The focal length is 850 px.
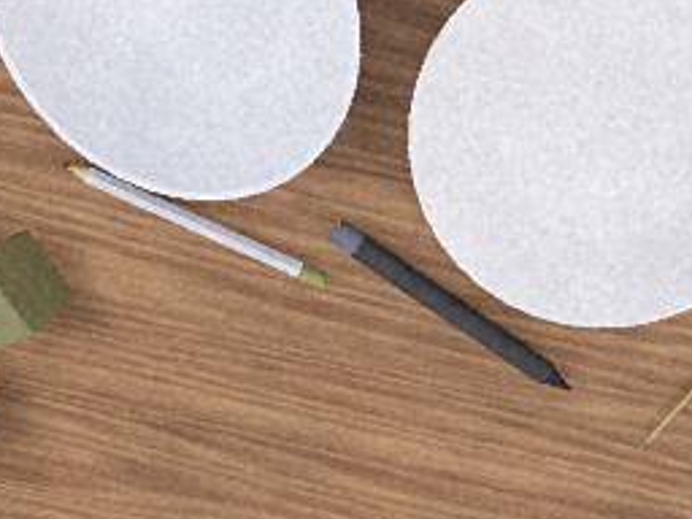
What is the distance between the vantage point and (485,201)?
38.1 cm

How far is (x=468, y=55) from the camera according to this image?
1.150 ft

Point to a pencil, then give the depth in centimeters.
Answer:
(201, 225), 42.4 centimeters

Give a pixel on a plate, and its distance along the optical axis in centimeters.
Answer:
[606,133], 35.9 centimeters

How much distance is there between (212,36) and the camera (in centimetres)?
38.9

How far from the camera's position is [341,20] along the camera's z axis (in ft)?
1.15

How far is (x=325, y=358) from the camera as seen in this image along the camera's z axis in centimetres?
44.8

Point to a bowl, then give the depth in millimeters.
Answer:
[168, 1], 387 millimeters

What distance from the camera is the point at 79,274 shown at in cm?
46.2

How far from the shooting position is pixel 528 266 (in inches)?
15.12

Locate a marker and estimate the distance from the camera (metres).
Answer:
[444,304], 0.405 metres
